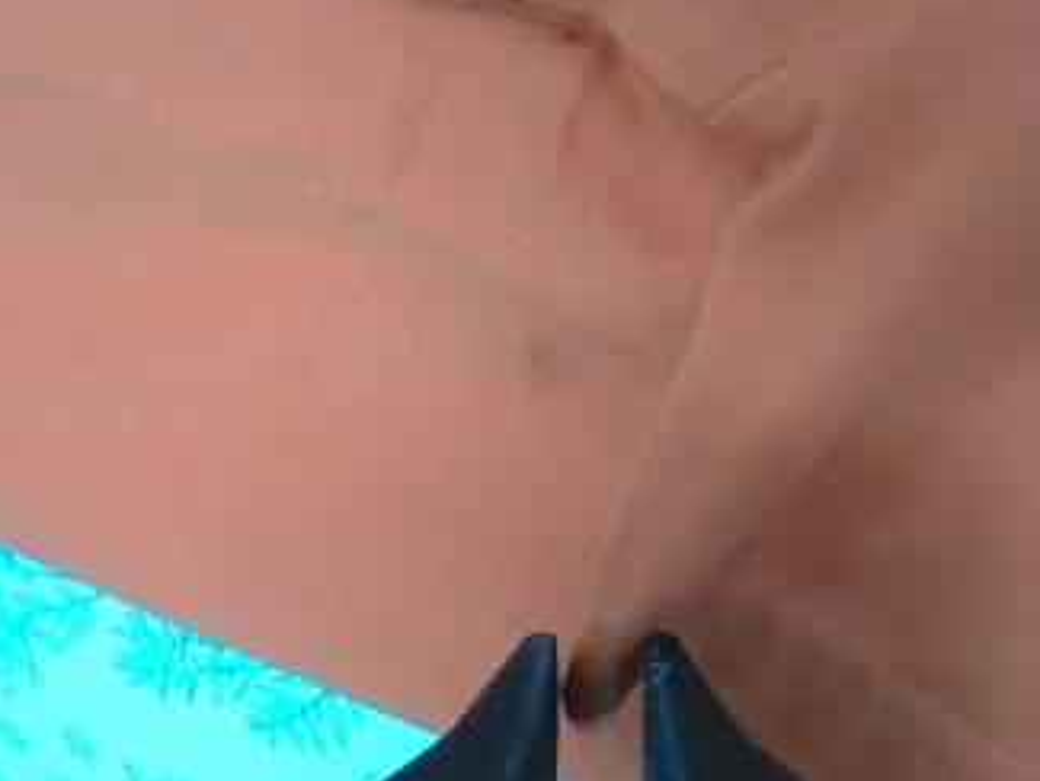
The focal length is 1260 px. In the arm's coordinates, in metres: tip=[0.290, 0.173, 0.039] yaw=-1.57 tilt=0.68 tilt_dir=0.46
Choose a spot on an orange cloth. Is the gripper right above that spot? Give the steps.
Orange cloth: pixel (968, 219)
Going straight down, the gripper lands at: (650, 604)
Error right in the image ≈ 0.038 m
Error up in the image ≈ 0.051 m
Image right, in the arm's axes = (cos(yaw), sin(yaw)) = (cos(-1.57), sin(-1.57)) = (0.001, -1.000)
Image up, in the arm's axes = (-sin(yaw), cos(yaw)) = (1.000, 0.001)
Move = error right * image right + error up * image up = 0.038 * (0.001, -1.000) + 0.051 * (1.000, 0.001) = (0.051, -0.038) m
New position = tip + move = (0.290, 0.173) + (0.051, -0.038) = (0.341, 0.135) m
Distance to move = sqrt(0.051^2 + (-0.038)^2) = 0.064 m
Lined up (within 0.02 m)? 0.064 >= 0.02, so no
